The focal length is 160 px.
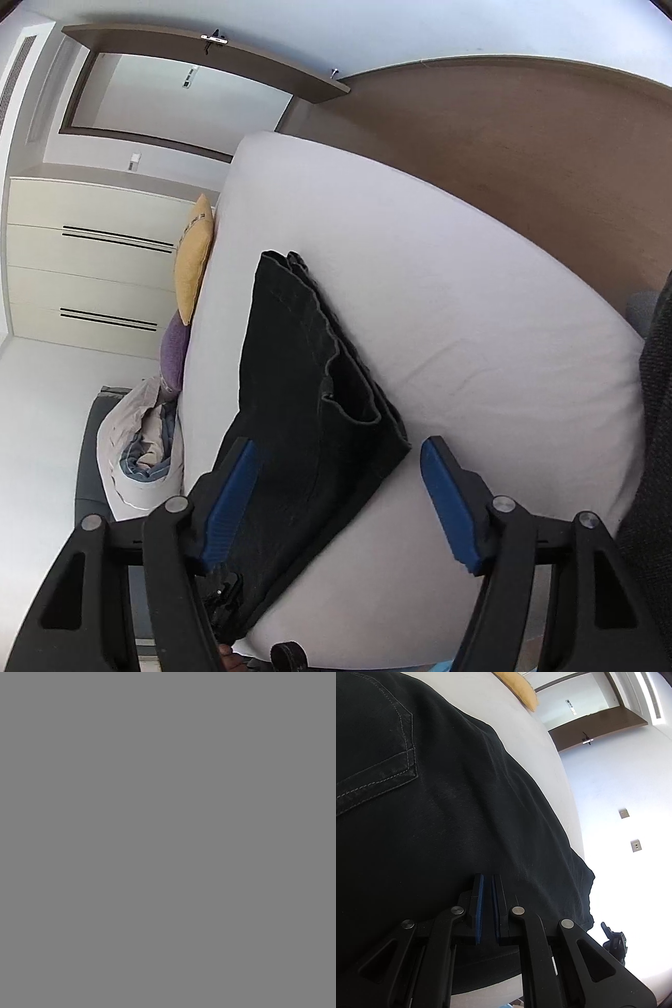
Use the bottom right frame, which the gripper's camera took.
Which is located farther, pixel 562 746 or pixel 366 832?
pixel 562 746

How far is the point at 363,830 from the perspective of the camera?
6.4 cm

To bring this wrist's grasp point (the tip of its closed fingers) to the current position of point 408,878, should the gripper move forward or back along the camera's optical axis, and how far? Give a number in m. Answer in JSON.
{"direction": "back", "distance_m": 0.046}

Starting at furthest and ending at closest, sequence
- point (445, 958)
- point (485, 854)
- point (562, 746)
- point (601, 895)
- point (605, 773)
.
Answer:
point (562, 746)
point (605, 773)
point (601, 895)
point (485, 854)
point (445, 958)

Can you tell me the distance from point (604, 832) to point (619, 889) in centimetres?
49.3

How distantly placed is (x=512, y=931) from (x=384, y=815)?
0.095 meters

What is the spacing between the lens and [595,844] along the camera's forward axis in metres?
1.208

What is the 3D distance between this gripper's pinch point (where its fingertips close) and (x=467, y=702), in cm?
32.4

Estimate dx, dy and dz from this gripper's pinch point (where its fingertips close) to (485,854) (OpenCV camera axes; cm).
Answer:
(-0.2, -2.4, 0.2)

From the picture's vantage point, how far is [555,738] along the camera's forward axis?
6.917 ft

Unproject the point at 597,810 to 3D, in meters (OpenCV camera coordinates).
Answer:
(0.884, -0.273, 1.321)

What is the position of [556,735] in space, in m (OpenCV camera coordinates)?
(0.890, -1.672, 2.114)

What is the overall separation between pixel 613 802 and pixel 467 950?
1615 millimetres

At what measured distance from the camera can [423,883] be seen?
9.1 centimetres

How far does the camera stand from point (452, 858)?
0.362ft

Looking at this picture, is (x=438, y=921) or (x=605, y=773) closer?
(x=438, y=921)

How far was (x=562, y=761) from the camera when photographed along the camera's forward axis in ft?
6.359

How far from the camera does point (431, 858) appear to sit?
0.324 ft

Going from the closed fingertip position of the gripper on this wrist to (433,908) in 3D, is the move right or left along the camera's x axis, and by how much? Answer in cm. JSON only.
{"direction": "left", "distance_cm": 3.1}

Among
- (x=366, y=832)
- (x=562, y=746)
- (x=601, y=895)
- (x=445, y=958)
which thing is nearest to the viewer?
(x=445, y=958)

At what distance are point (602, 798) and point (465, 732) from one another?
5.210 feet

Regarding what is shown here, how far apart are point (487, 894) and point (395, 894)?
2.73 inches

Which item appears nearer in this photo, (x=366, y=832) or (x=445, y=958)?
(x=445, y=958)

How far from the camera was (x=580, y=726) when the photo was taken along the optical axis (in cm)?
182.9

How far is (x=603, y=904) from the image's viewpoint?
96.3cm

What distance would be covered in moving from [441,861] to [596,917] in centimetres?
125.9

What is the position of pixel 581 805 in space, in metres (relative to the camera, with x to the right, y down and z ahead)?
(0.785, -0.344, 1.472)
